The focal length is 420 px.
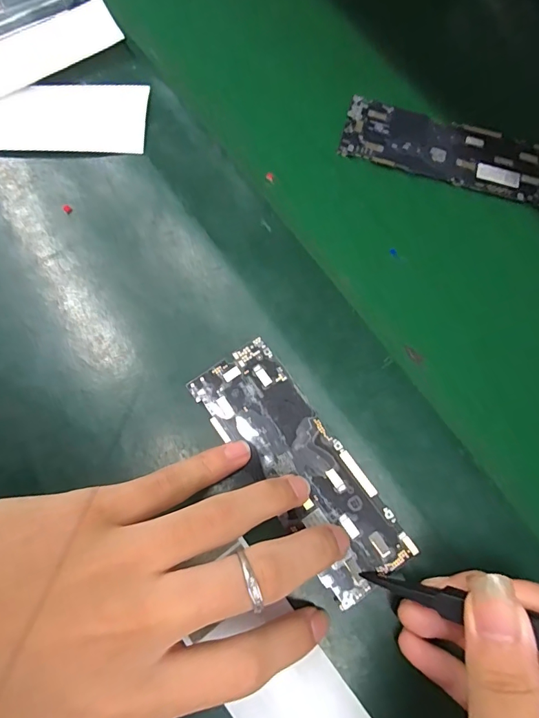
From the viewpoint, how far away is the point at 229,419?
20.4cm

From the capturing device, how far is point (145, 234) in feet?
0.78

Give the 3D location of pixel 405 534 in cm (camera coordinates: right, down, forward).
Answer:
(6.2, 8.1, 19.3)

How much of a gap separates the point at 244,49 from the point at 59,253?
0.19 meters

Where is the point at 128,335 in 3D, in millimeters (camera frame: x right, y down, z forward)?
(-74, -12, 220)

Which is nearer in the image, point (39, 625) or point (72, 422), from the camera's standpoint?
point (39, 625)

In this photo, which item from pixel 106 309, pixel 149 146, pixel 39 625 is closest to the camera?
pixel 39 625

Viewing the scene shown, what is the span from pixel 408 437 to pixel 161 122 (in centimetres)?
22.4

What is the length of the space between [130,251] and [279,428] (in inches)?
5.03

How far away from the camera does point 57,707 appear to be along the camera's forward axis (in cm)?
11.9

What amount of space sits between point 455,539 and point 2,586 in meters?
0.18

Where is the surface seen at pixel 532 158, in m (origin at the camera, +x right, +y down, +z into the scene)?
(0.158, -0.120, 0.270)

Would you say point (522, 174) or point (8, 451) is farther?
point (522, 174)

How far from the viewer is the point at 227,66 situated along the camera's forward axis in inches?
11.82

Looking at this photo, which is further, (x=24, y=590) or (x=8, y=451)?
(x=8, y=451)

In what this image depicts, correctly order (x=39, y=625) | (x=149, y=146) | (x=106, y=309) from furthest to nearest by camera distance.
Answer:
(x=149, y=146) → (x=106, y=309) → (x=39, y=625)

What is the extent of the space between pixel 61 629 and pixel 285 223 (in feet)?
0.69

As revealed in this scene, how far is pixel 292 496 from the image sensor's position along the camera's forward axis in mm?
183

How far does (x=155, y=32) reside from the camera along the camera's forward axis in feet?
1.00

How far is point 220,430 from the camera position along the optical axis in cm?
20.4

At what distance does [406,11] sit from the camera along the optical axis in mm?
388

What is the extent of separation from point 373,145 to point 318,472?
0.20 metres

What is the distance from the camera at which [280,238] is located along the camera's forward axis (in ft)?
0.77
